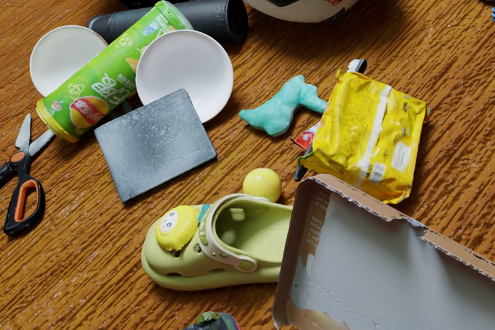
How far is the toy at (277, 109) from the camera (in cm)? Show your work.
Opposite edges: (252, 127), (316, 86)
Actual size across the view ≈ 8.8 cm
Size in the image = √((316 - 252)² + (127 - 86)²) = 76 px
Focal length ≈ 580 px
Depth = focal length · actual size / size in the image = 580 · 8.8 / 76 = 67.2 cm
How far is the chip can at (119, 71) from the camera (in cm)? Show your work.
Opposite edges: (49, 128), (183, 16)
Actual size across the view ≈ 23.0 cm
Size in the image = √((183 - 49)² + (128 - 16)²) = 175 px
Depth = focal length · actual size / size in the image = 580 · 23.0 / 175 = 76.2 cm
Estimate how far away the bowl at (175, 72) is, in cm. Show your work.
Opposite edges: (135, 76), (233, 76)
Actual size across the view ≈ 12.4 cm
Size in the image = 233 - 135 = 98 px
Depth = focal length · actual size / size in the image = 580 · 12.4 / 98 = 73.4 cm
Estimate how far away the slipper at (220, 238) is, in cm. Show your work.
Opposite edges: (141, 250), (287, 234)
Actual size across the view ≈ 13.8 cm
Size in the image = √((287 - 141)² + (250 - 234)²) = 147 px
Depth = focal length · actual size / size in the image = 580 · 13.8 / 147 = 54.4 cm
